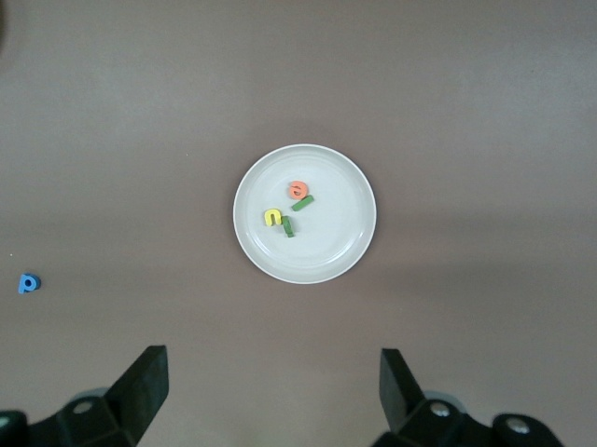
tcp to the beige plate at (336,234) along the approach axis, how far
To be level with the beige plate at (336,234), the gripper must still advance 36.5 centimetres.
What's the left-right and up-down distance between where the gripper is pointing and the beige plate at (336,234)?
Aiming the tool tip at the beige plate at (336,234) without moving forward requires 6.6 centimetres right and 0.4 centimetres up.
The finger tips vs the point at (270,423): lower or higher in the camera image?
In the camera image, the finger tips appear higher than the point at (270,423).
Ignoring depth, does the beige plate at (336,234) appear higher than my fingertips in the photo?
Yes.
